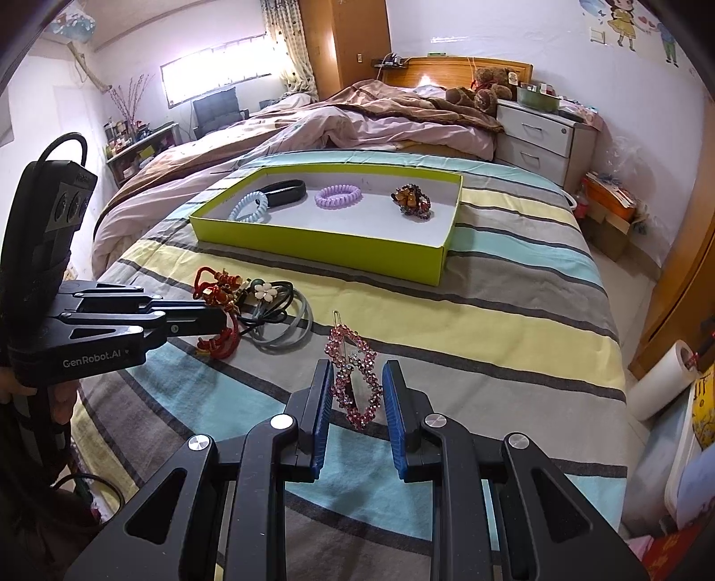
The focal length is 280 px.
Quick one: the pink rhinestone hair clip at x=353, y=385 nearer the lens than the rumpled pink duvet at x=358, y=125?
Yep
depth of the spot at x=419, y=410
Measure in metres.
0.086
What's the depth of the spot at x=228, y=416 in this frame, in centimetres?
13.8
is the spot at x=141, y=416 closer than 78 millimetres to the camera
Nope
